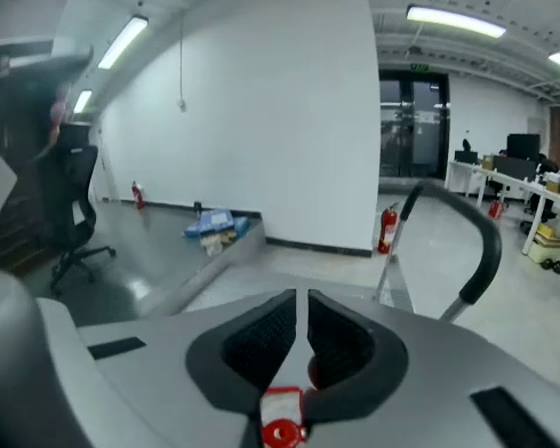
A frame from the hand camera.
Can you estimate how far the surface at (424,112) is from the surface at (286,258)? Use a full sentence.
The vector from the surface at (286,258) to the surface at (424,112) has a length of 3.76 m.
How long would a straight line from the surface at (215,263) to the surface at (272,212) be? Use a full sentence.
Between the surface at (215,263) and the surface at (272,212), the distance is 0.69 m.
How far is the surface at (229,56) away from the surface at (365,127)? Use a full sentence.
Between the surface at (229,56) and the surface at (365,127), the distance is 1.34 m.
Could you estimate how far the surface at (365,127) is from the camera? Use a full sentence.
The surface at (365,127) sits 0.99 m from the camera.
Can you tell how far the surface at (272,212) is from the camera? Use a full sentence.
The surface at (272,212) appears at a camera distance of 1.61 m.
